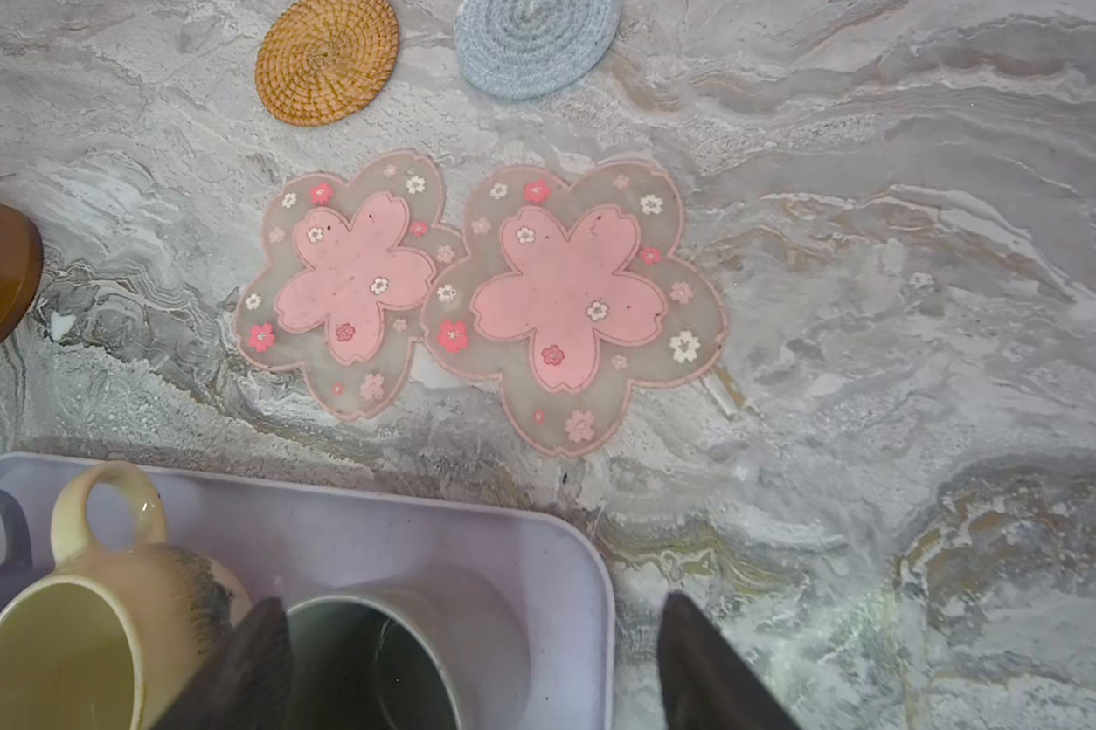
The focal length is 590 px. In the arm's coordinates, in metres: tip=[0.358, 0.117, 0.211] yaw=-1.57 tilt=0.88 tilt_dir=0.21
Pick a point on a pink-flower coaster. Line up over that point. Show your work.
Pink-flower coaster: at (571, 312)
Where the gripper would land: (566, 578)
Offset right in the image ≈ 0.011 m
Offset up in the image ≈ 0.120 m
Image right, in the arm's axes = (cos(yaw), sin(yaw)) = (cos(-1.57), sin(-1.57)) = (0.001, -1.000)
Image up, in the arm's axes = (-sin(yaw), cos(yaw)) = (1.000, 0.001)
Move = offset right × image right + offset up × image up = 0.011 × (0.001, -1.000) + 0.120 × (1.000, 0.001) = (0.120, -0.011) m
New position = tip + move = (0.358, 0.117) + (0.120, -0.011) = (0.478, 0.106) m
Distance to move = √(0.120² + (-0.011)²) = 0.121 m
Lined up before the move (within 0.02 m)? 0.121 ≥ 0.02, so no
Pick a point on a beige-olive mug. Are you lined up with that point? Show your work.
Beige-olive mug: at (99, 643)
Where the gripper would land: (566, 578)
Offset right in the image ≈ -0.207 m
Offset up in the image ≈ -0.024 m
Image right, in the arm's axes = (cos(yaw), sin(yaw)) = (cos(-1.57), sin(-1.57)) = (0.001, -1.000)
Image up, in the arm's axes = (-sin(yaw), cos(yaw)) = (1.000, 0.001)
Move = offset right × image right + offset up × image up = -0.207 × (0.001, -1.000) + (-0.024) × (1.000, 0.001) = (-0.024, 0.207) m
New position = tip + move = (0.358, 0.117) + (-0.024, 0.207) = (0.334, 0.324) m
Distance to move = √((-0.024)² + 0.207²) = 0.208 m
Lined up (within 0.02 m)? 0.208 ≥ 0.02, so no
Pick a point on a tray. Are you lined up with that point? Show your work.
Tray: at (302, 540)
Where the gripper would land: (566, 578)
Offset right in the image ≈ -0.135 m
Offset up in the image ≈ 0.017 m
Image right, in the arm's axes = (cos(yaw), sin(yaw)) = (cos(-1.57), sin(-1.57)) = (0.001, -1.000)
Image up, in the arm's axes = (-sin(yaw), cos(yaw)) = (1.000, 0.001)
Move = offset right × image right + offset up × image up = -0.135 × (0.001, -1.000) + 0.017 × (1.000, 0.001) = (0.017, 0.135) m
New position = tip + move = (0.358, 0.117) + (0.017, 0.135) = (0.375, 0.252) m
Distance to move = √(0.017² + 0.135²) = 0.136 m
Lined up (within 0.02 m)? 0.136 ≥ 0.02, so no
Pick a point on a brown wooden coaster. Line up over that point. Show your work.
Brown wooden coaster: at (332, 42)
Where the gripper would land: (566, 578)
Offset right in the image ≈ -0.137 m
Offset up in the image ≈ 0.317 m
Image right, in the arm's axes = (cos(yaw), sin(yaw)) = (cos(-1.57), sin(-1.57)) = (0.001, -1.000)
Image up, in the arm's axes = (-sin(yaw), cos(yaw)) = (1.000, 0.001)
Move = offset right × image right + offset up × image up = -0.137 × (0.001, -1.000) + 0.317 × (1.000, 0.001) = (0.317, 0.137) m
New position = tip + move = (0.358, 0.117) + (0.317, 0.137) = (0.675, 0.254) m
Distance to move = √(0.317² + 0.137²) = 0.345 m
Lined up before the move (within 0.02 m)? 0.345 ≥ 0.02, so no
